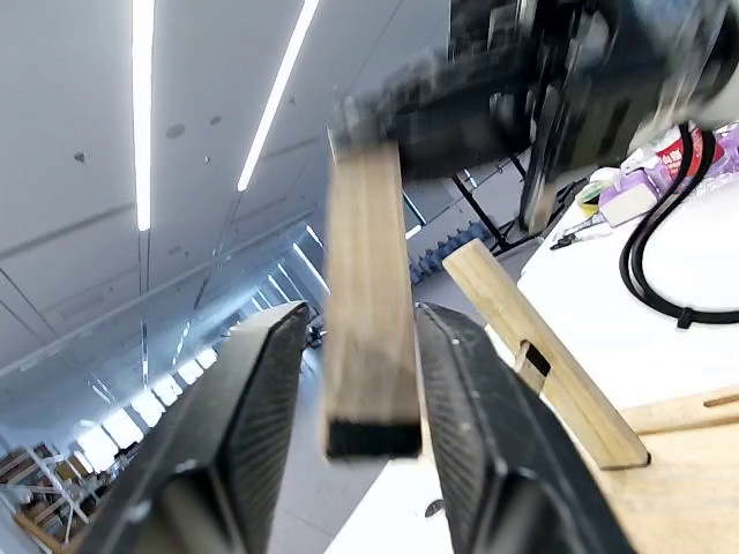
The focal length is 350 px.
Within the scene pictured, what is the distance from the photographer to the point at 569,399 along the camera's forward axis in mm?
284

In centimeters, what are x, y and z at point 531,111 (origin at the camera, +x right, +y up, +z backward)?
(6.2, 7.0, -13.4)

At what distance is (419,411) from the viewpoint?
0.288 ft

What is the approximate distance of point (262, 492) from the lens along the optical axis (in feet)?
0.223

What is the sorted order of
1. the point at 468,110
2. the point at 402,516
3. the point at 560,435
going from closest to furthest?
1. the point at 560,435
2. the point at 468,110
3. the point at 402,516

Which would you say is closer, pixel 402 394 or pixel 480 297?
pixel 402 394

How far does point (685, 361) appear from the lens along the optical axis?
36.2 cm

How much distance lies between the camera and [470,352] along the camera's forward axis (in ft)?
0.228

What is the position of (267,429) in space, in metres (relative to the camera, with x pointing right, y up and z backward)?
(-0.021, -0.027, -0.071)

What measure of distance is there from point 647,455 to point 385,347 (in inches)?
11.46

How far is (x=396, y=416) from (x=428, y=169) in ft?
0.334

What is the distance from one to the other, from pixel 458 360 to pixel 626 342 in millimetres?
493

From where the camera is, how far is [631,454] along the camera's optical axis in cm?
26.7

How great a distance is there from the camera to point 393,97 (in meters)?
0.135

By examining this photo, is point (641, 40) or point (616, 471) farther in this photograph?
point (616, 471)

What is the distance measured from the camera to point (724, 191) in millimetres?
626

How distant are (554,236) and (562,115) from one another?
107.6 cm

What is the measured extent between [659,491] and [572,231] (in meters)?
0.871

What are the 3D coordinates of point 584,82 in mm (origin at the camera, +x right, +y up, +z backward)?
(63, 63, -103)

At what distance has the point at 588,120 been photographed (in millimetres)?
111

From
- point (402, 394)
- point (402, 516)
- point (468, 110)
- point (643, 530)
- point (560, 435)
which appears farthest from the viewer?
point (402, 516)

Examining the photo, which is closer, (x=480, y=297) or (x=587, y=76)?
(x=587, y=76)

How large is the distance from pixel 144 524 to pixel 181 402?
0.021 meters
